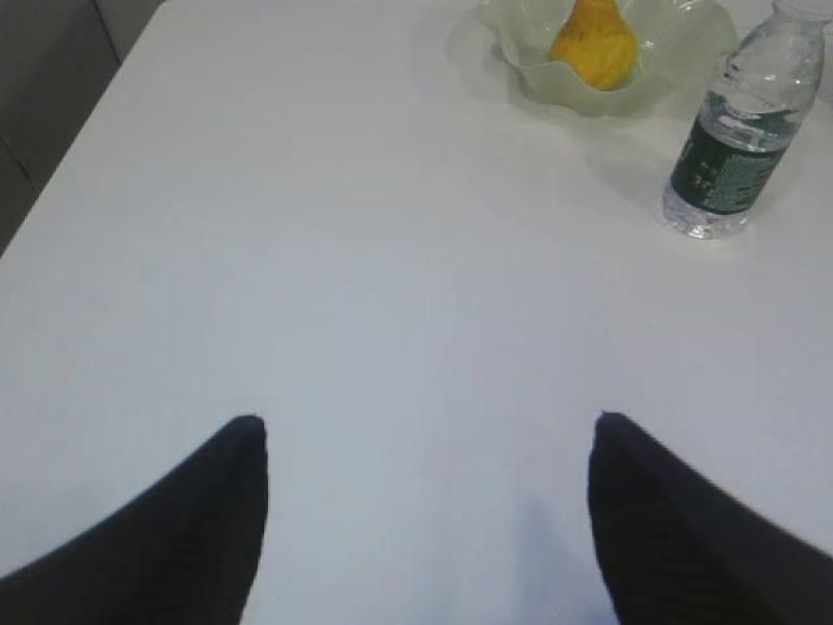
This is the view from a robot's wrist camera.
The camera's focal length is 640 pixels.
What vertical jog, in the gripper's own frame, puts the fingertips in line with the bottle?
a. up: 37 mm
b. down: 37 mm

a

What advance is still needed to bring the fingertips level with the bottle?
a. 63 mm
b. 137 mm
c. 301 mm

c

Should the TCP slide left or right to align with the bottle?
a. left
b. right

b

